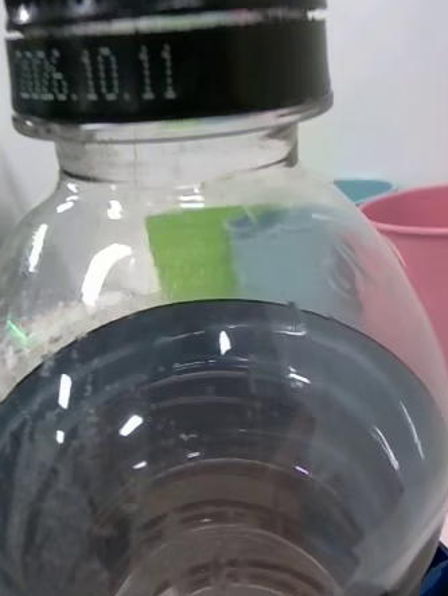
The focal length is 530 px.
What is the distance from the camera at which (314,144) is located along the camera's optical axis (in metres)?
0.592

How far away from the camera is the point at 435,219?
45.0 centimetres

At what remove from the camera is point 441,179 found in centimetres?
48.9

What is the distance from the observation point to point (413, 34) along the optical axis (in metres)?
0.468

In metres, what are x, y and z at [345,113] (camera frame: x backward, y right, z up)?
(-0.548, 0.122, 0.186)

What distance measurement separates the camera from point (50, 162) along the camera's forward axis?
3.986 ft

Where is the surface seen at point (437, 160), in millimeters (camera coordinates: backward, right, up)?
(-485, 193, 123)

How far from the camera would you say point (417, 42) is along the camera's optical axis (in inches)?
18.42

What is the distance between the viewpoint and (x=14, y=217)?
155.6cm

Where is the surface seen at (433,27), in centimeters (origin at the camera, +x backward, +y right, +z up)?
(-45.3, 17.4, 22.4)

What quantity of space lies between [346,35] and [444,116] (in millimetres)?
129

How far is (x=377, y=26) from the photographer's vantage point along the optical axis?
0.492 metres

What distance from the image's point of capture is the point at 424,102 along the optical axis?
0.479 meters
